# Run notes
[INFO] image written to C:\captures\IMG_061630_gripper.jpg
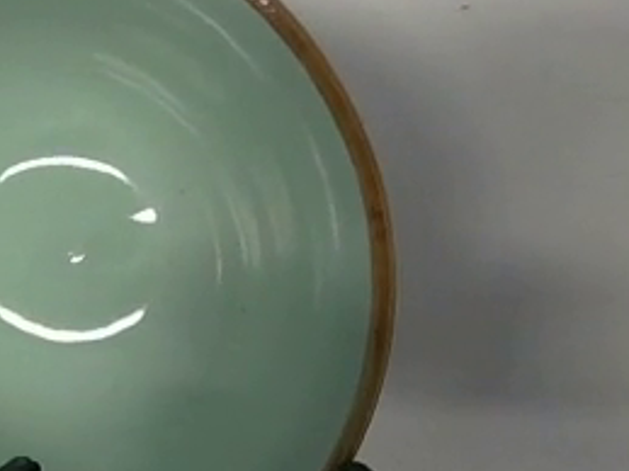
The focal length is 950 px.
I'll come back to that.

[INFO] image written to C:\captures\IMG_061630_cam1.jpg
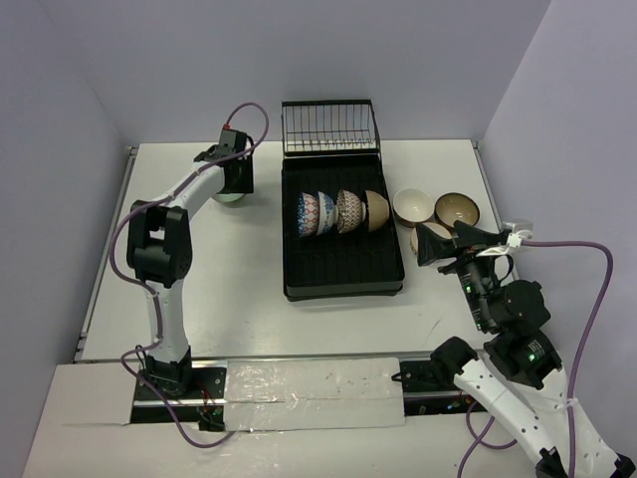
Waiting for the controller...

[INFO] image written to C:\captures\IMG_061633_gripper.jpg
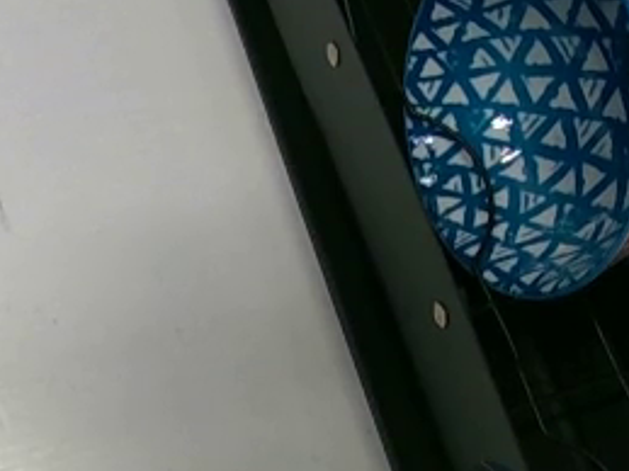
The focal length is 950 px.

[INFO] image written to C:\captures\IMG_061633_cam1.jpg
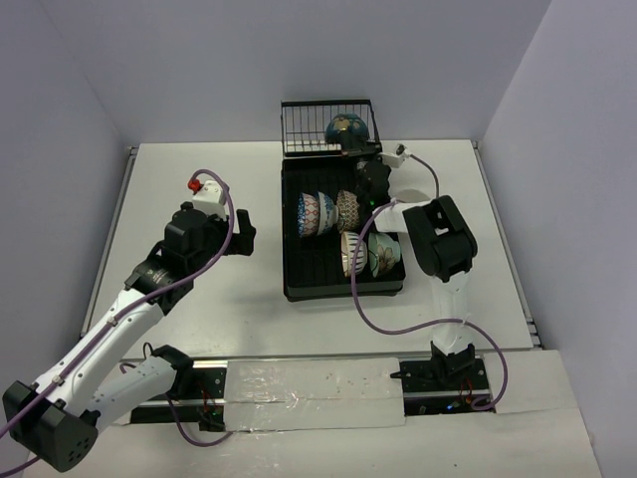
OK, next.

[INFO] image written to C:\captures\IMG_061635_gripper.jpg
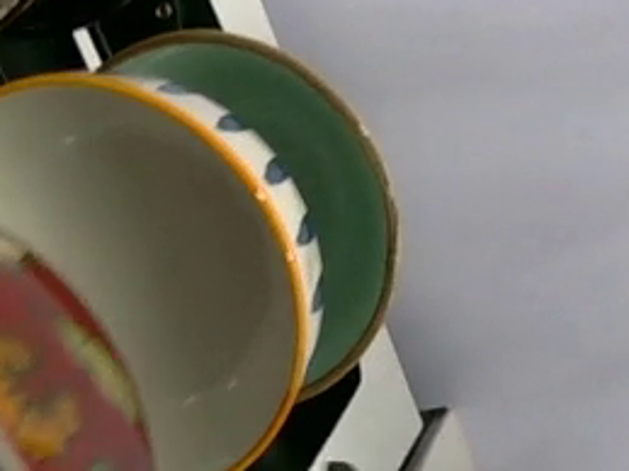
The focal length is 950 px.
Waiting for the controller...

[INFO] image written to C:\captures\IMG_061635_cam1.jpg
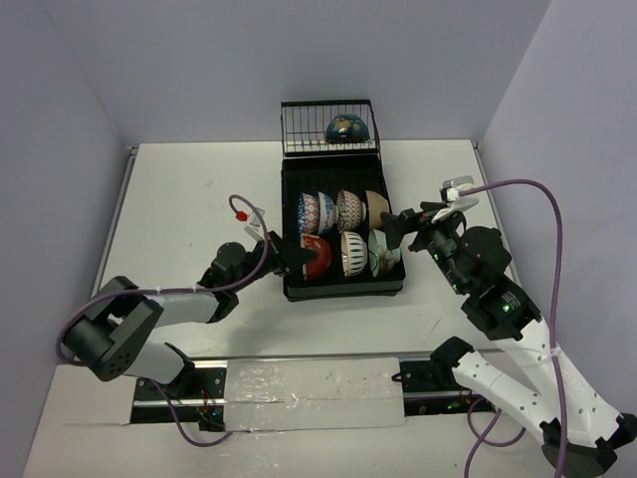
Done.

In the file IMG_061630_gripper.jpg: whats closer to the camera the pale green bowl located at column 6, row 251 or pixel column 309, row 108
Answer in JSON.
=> {"estimate": "pixel column 309, row 108"}
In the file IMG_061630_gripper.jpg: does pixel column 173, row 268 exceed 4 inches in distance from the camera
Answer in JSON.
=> {"estimate": true}
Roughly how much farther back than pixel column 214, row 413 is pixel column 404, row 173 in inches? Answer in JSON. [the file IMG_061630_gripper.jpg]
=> {"estimate_in": 1.3}
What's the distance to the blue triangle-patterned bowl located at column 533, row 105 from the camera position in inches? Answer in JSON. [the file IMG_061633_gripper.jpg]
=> {"estimate_in": 13.6}
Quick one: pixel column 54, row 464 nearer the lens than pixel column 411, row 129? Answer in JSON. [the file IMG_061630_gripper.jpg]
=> {"estimate": true}
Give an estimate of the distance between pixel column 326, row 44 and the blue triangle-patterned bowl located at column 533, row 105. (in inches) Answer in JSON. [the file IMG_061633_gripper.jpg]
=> {"estimate_in": 3.0}
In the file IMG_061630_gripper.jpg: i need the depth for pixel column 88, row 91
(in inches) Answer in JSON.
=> {"estimate_in": 6.8}
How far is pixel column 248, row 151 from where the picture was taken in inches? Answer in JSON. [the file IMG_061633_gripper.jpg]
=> {"estimate_in": 16.1}
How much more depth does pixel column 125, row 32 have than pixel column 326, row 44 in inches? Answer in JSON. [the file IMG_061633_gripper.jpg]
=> {"estimate_in": 3.5}
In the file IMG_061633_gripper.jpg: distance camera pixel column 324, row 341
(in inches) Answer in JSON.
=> {"estimate_in": 15.0}
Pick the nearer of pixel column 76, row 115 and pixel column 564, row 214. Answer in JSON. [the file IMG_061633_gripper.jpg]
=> {"estimate": "pixel column 564, row 214"}
